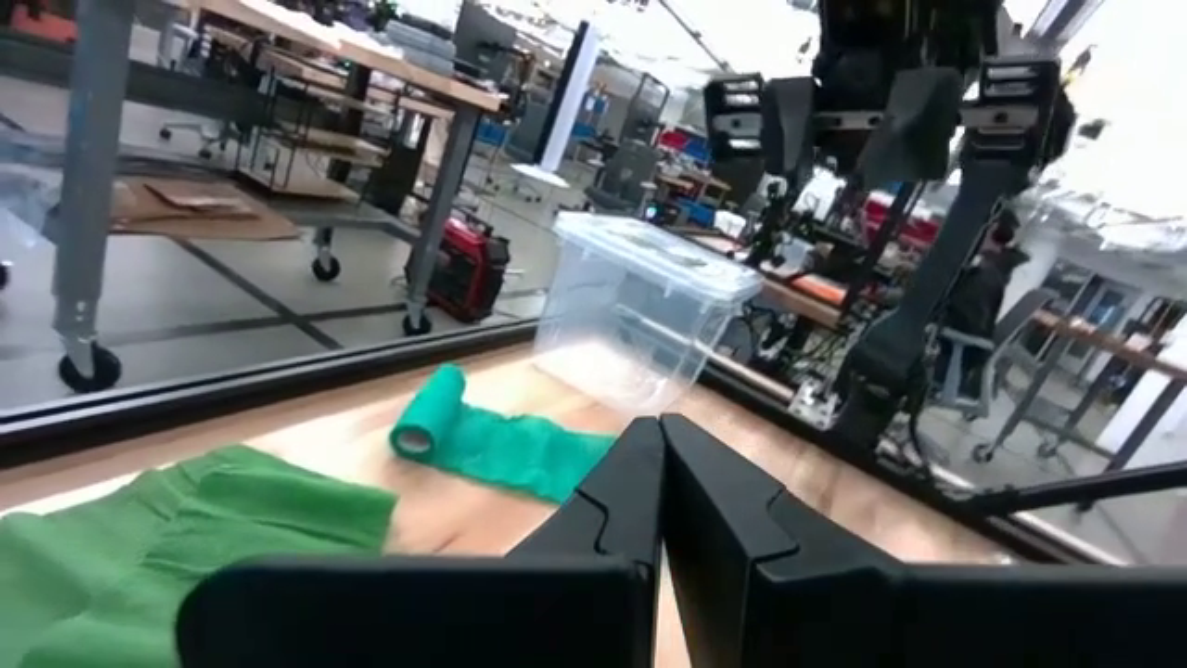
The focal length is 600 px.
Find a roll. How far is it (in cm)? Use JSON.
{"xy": [421, 433], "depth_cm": 42.5}
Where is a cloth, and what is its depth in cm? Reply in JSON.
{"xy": [104, 563], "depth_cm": 26.1}
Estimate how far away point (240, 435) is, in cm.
37.5
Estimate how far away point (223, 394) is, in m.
0.382
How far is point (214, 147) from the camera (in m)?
2.130
